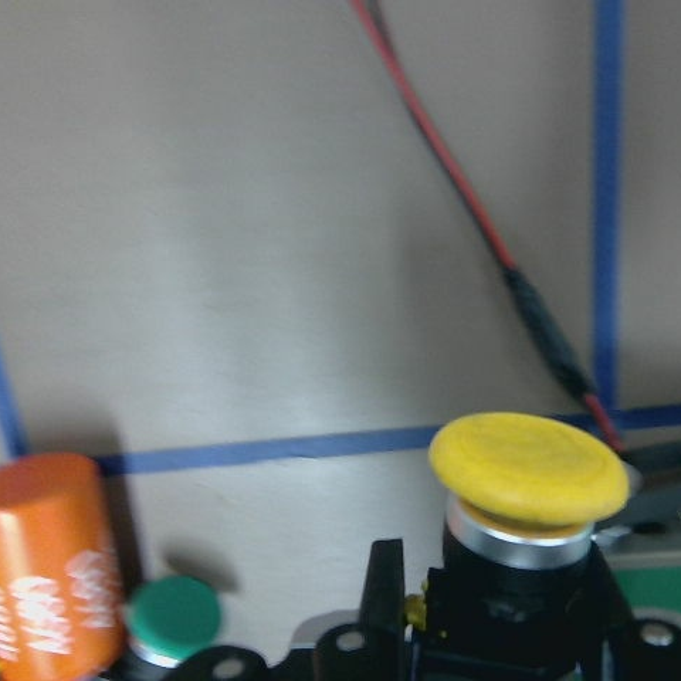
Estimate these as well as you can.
1. What gripper opening do I need for the yellow button located at (529, 468)?
A: 1.5 in
B: 0.9 in
A
